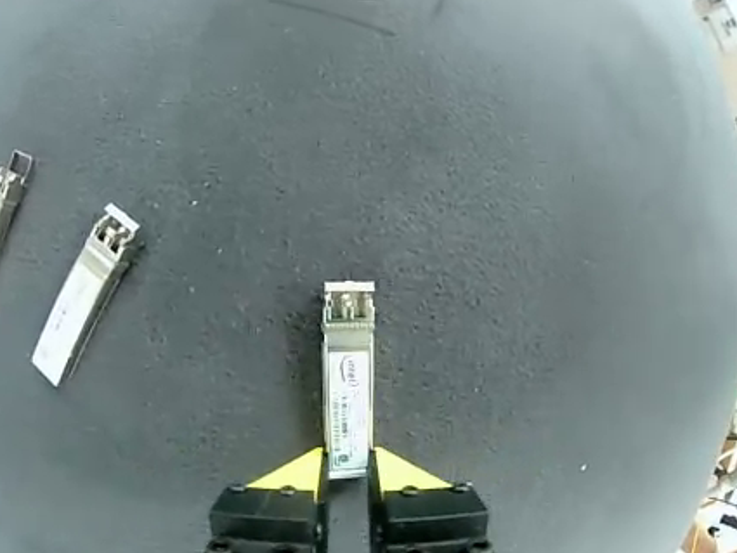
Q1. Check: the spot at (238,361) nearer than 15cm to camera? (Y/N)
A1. Y

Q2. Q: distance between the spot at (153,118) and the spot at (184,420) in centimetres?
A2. 10.1cm

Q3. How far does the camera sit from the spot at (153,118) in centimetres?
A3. 10.1cm

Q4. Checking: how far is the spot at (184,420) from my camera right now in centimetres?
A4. 9.5cm

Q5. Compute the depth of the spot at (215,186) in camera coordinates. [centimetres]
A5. 10.3cm

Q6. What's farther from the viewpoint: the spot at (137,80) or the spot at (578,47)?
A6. The spot at (578,47)

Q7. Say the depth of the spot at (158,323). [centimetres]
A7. 9.6cm

